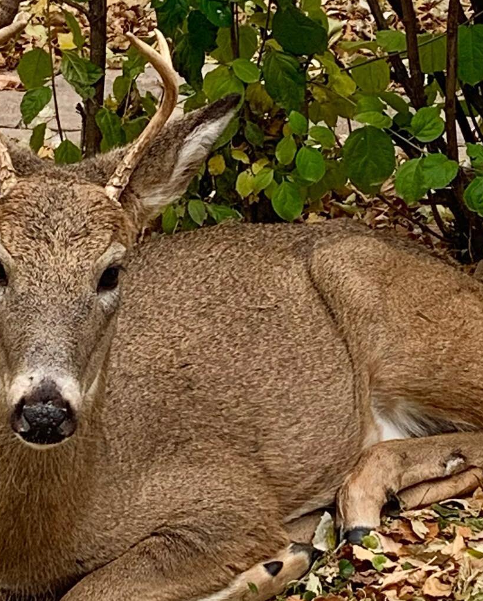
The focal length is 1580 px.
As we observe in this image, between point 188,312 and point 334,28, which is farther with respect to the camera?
point 334,28

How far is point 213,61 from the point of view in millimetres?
7561

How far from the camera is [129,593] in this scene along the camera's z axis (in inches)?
180

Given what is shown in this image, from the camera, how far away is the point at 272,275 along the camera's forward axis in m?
5.62

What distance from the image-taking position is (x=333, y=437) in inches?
213

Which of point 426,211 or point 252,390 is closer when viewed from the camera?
point 252,390

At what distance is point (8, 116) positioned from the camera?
7.75 meters

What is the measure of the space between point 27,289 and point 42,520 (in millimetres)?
794

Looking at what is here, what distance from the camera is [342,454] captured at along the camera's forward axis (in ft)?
17.8

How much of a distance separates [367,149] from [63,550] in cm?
185

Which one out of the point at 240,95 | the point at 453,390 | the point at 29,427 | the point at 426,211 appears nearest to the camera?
the point at 29,427

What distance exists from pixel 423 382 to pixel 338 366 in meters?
0.32

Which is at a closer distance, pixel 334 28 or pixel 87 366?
pixel 87 366

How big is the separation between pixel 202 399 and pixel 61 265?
1.19 meters

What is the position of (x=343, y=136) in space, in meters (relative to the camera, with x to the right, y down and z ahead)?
(0.47, -0.77, 7.37)

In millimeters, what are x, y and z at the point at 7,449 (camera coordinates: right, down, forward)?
(-652, 416, 4443)

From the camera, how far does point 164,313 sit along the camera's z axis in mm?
5381

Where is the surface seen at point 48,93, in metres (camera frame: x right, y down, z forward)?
(-0.69, -0.74, 5.65)

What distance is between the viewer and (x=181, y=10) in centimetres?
552

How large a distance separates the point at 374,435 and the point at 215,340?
717 millimetres

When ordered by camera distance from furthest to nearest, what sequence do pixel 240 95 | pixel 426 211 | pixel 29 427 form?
pixel 426 211 > pixel 240 95 > pixel 29 427

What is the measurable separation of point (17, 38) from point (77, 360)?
4.71m

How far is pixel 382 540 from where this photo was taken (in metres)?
5.02
